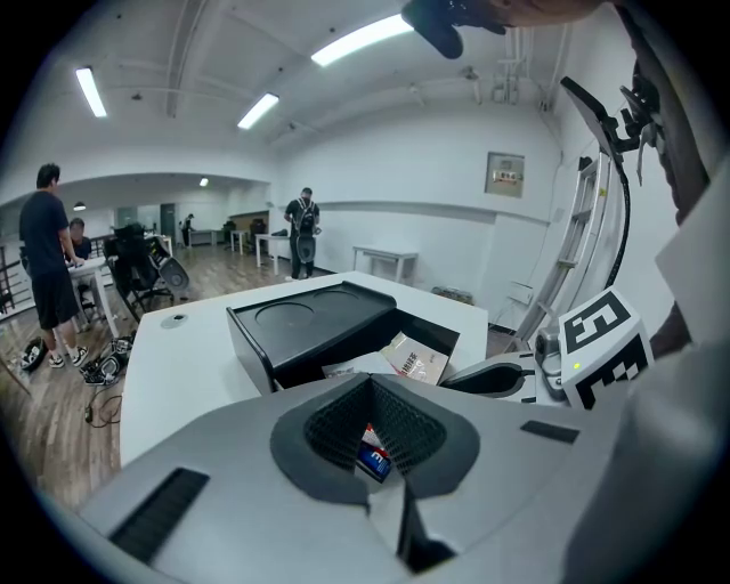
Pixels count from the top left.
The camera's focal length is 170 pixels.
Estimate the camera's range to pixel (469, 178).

The camera is 6.0 ft from pixel (469, 178).

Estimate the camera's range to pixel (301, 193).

The camera is 8.5 ft from pixel (301, 193).

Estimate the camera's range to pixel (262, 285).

The camera is 8.3 ft from pixel (262, 285).

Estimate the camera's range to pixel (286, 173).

The camera is 11.6 ft from pixel (286, 173).

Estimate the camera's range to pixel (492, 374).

The camera is 0.5 ft from pixel (492, 374).

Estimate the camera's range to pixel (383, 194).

The camera is 8.2 ft from pixel (383, 194).

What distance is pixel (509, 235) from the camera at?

It's about 5.8 ft away.

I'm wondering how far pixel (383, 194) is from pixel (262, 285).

My estimate is 8.0 ft.

